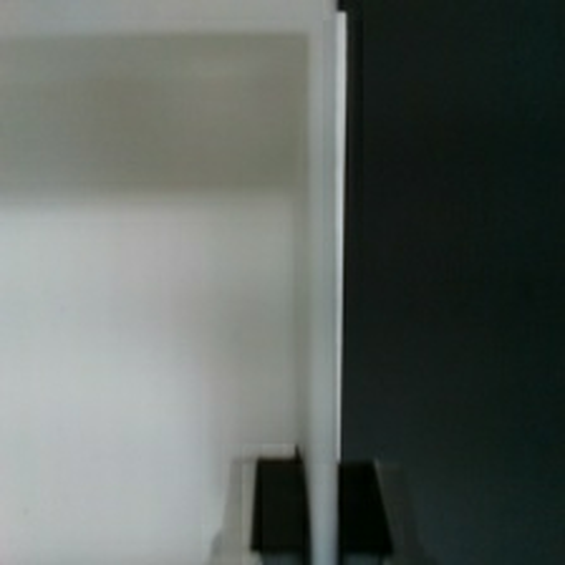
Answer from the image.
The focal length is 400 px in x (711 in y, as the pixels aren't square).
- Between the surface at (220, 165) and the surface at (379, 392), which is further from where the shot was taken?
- the surface at (379, 392)
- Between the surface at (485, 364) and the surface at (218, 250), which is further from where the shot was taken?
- the surface at (485, 364)
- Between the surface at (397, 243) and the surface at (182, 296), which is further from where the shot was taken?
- the surface at (397, 243)
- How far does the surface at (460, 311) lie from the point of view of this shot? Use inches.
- around 7.6 inches
